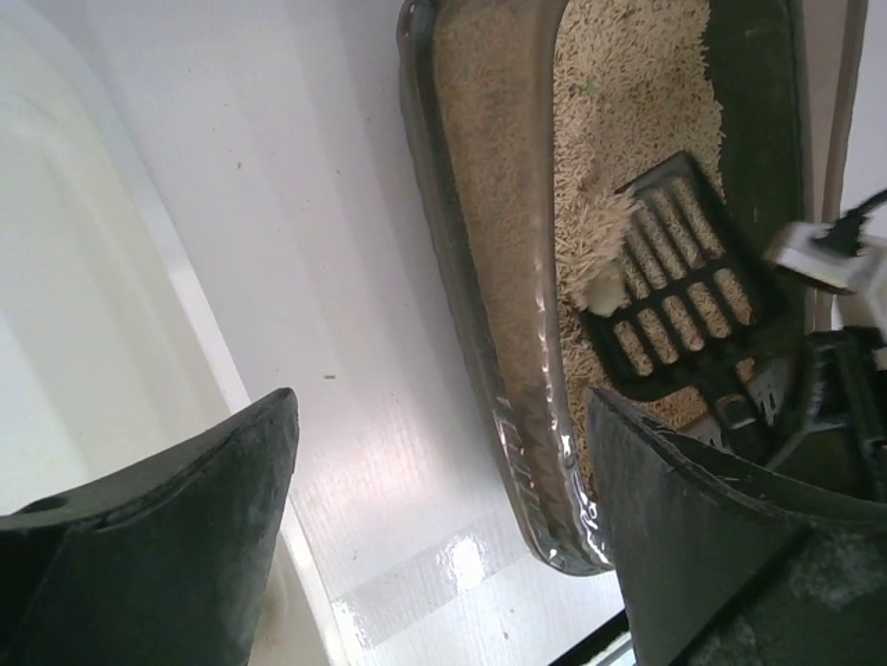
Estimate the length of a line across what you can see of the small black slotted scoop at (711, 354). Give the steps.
True size ≈ 13.7 cm
Edges: (627, 233), (772, 443)
Size in pixels = sqrt((772 - 627)^2 + (443 - 233)^2) = 255 px
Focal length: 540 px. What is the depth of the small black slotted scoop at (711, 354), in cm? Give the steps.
Depth = focal length * true size / size in pixels = 540 * 13.7 / 255 = 29.0 cm
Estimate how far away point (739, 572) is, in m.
0.07
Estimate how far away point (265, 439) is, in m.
0.12
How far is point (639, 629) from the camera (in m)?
0.11
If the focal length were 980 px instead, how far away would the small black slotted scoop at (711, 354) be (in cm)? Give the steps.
Depth = focal length * true size / size in pixels = 980 * 13.7 / 255 = 52.7 cm
